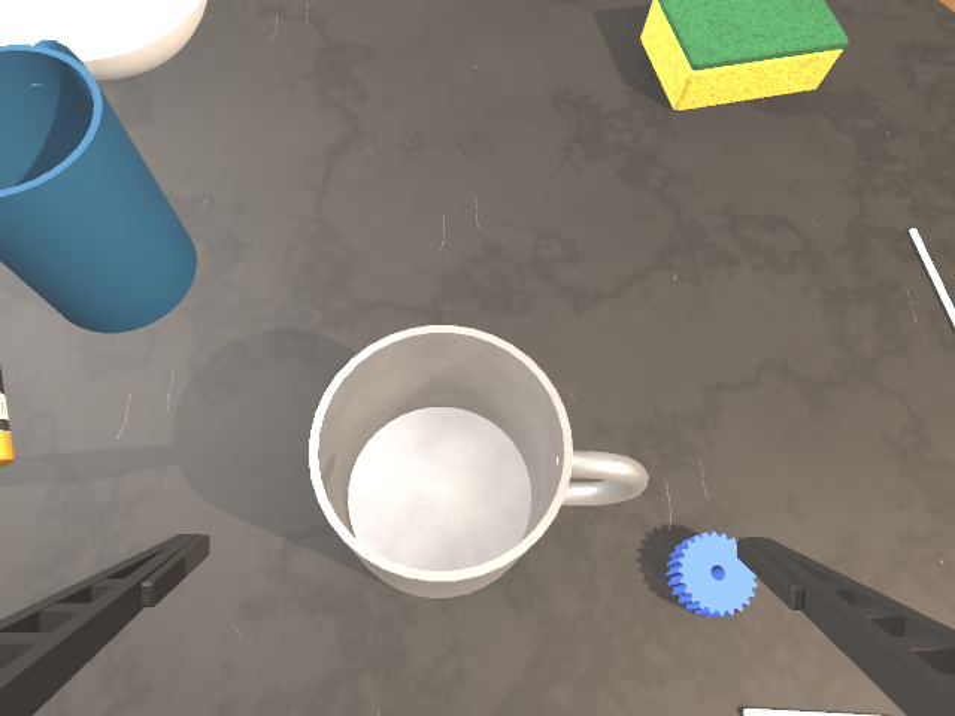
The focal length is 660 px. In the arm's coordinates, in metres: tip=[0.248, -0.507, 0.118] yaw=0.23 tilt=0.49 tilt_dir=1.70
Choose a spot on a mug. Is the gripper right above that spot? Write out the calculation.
Mug: at (451, 458)
Where the gripper would land: (460, 579)
Error right in the image ≈ -0.002 m
Error up in the image ≈ 0.061 m
Image right, in the arm's axes = (cos(yaw), sin(yaw)) = (cos(0.23), sin(0.23)) = (0.974, 0.228)
Image up, in the arm's axes = (-sin(yaw), cos(yaw)) = (-0.228, 0.974)
Move = error right × image right + error up × image up = -0.002 × (0.974, 0.228) + 0.061 × (-0.228, 0.974) = (-0.016, 0.059) m
Target = tip + move = (0.248, -0.507) + (-0.016, 0.059) = (0.232, -0.448) m
Length of the move = √((-0.016)² + 0.059²) = 0.061 m
Lined up (within 0.02 m)? 0.061 ≥ 0.02, so no
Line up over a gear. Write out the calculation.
Gear: at (699, 581)
Where the gripper would land: (460, 579)
Error right in the image ≈ 0.105 m
Error up in the image ≈ 0.007 m
Image right, in the arm's axes = (cos(yaw), sin(yaw)) = (cos(0.23), sin(0.23)) = (0.974, 0.228)
Image up, in the arm's axes = (-sin(yaw), cos(yaw)) = (-0.228, 0.974)
Move = error right × image right + error up × image up = 0.105 × (0.974, 0.228) + 0.007 × (-0.228, 0.974) = (0.101, 0.031) m
Target = tip + move = (0.248, -0.507) + (0.101, 0.031) = (0.349, -0.476) m
Length of the move = √(0.101² + 0.031²) = 0.106 m
Already lined up (within 0.02 m)? 0.106 ≥ 0.02, so no
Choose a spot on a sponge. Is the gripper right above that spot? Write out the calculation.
Sponge: at (739, 48)
Where the gripper would land: (460, 579)
Error right in the image ≈ 0.158 m
Error up in the image ≈ 0.298 m
Image right, in the arm's axes = (cos(yaw), sin(yaw)) = (cos(0.23), sin(0.23)) = (0.974, 0.228)
Image up, in the arm's axes = (-sin(yaw), cos(yaw)) = (-0.228, 0.974)
Move = error right × image right + error up × image up = 0.158 × (0.974, 0.228) + 0.298 × (-0.228, 0.974) = (0.086, 0.326) m
Target = tip + move = (0.248, -0.507) + (0.086, 0.326) = (0.334, -0.181) m
Length of the move = √(0.086² + 0.326²) = 0.337 m
Lined up (within 0.02 m)? 0.337 ≥ 0.02, so no
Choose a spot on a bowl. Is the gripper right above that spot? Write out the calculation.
Bowl: at (105, 30)
Where the gripper would land: (460, 579)
Error right in the image ≈ -0.219 m
Error up in the image ≈ 0.324 m
Image right, in the arm's axes = (cos(yaw), sin(yaw)) = (cos(0.23), sin(0.23)) = (0.974, 0.228)
Image up, in the arm's axes = (-sin(yaw), cos(yaw)) = (-0.228, 0.974)
Move = error right × image right + error up × image up = -0.219 × (0.974, 0.228) + 0.324 × (-0.228, 0.974) = (-0.287, 0.266) m
Target = tip + move = (0.248, -0.507) + (-0.287, 0.266) = (-0.039, -0.241) m
Length of the move = √((-0.287)² + 0.266²) = 0.391 m
Lined up (within 0.02 m)? 0.391 ≥ 0.02, so no
